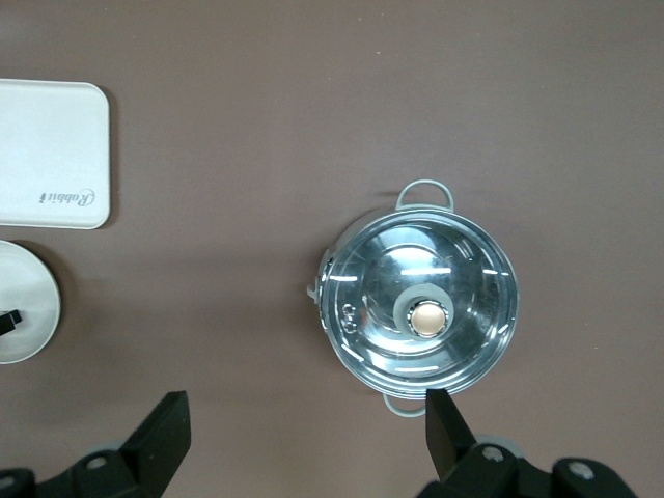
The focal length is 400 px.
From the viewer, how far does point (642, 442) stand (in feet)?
2.101

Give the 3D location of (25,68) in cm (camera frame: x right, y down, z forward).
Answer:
(-46.8, -27.5, 60.3)

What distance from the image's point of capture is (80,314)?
25.35 inches

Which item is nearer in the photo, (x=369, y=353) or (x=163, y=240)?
(x=369, y=353)

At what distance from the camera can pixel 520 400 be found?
639 mm

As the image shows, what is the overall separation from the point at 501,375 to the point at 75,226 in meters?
0.713

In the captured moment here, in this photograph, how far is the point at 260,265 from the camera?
2.056ft

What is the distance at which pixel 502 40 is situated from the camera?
0.580 meters

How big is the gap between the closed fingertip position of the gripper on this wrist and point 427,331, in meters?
0.310

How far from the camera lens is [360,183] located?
60.9cm

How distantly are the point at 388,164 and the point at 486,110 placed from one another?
164mm

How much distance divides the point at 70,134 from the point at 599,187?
2.649 ft

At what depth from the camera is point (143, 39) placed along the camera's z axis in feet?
1.947

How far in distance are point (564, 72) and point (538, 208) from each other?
200 millimetres

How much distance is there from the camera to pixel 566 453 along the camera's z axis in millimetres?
646

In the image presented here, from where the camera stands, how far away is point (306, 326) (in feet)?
2.086

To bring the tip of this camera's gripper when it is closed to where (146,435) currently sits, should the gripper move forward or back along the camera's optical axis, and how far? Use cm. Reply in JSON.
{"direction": "back", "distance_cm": 4.7}

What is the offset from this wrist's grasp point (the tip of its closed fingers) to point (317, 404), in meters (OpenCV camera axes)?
(-0.016, 0.189, 0.485)

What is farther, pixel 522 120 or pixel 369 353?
pixel 522 120

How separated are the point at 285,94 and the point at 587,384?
2.140ft

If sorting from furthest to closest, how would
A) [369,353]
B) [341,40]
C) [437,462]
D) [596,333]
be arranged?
[596,333], [341,40], [369,353], [437,462]

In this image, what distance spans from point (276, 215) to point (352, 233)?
141 millimetres

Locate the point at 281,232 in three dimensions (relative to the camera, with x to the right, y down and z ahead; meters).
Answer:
(-0.081, -0.027, 0.620)

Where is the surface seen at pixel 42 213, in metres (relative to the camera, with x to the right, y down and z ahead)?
(-0.459, -0.059, 0.624)

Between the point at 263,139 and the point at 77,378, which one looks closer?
the point at 263,139

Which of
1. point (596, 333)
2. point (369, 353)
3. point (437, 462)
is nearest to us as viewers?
point (437, 462)

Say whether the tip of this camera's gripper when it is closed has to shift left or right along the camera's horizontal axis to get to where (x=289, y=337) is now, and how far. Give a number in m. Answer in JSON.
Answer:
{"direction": "left", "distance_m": 0.060}
